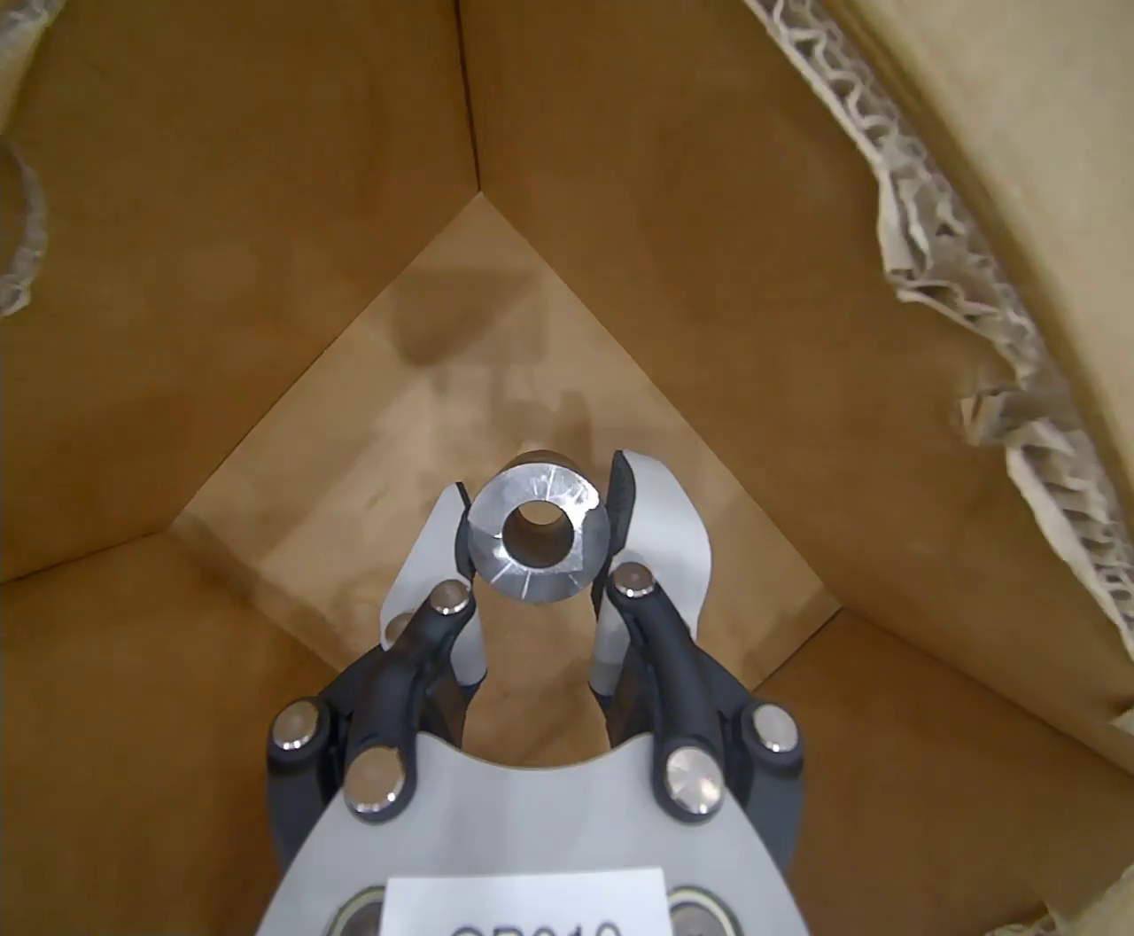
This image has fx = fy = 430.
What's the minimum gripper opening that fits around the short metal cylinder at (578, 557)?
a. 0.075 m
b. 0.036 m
b
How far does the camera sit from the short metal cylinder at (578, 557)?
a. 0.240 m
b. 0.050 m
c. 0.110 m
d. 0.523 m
c
